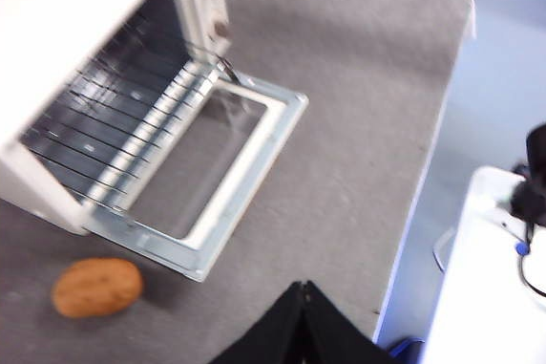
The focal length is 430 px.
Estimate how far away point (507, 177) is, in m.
0.60
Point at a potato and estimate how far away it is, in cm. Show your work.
Location: (97, 286)
Endpoints: (94, 257), (98, 316)
Span in the image = √((98 − 94)² + (316 − 257)²) = 59 px
True span ≈ 6.6 cm
Depth = focal length × true span / span in the image = 430 × 6.6 / 59 = 48.1 cm
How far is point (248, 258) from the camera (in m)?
0.54
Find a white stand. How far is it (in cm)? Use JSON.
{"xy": [505, 294], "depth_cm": 52.5}
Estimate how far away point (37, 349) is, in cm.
49.3
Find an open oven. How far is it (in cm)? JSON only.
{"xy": [47, 27], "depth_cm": 42.6}
